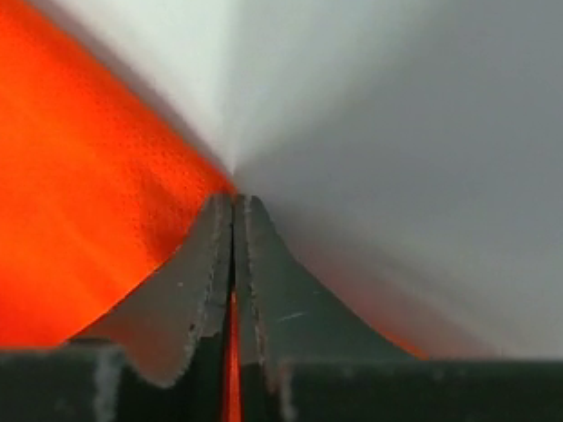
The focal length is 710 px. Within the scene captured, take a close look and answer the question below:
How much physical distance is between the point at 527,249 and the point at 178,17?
0.089 m

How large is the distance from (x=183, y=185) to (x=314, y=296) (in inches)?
2.83

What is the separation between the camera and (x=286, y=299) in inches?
3.89

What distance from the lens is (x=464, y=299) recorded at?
0.160 metres

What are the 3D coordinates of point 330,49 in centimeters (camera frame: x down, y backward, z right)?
(-3.3, -14.4, 0.9)

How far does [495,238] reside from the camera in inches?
5.98

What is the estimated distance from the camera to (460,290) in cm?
15.9

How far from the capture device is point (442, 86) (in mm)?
141

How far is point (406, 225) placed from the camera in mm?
157

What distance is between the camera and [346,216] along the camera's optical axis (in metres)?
0.160

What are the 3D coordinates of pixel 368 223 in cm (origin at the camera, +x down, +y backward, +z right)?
(0.2, -16.0, 1.9)

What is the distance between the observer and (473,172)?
147mm

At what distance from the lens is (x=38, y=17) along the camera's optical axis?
163mm

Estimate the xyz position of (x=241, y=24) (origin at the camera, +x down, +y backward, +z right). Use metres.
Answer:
(-0.040, -0.148, -0.009)
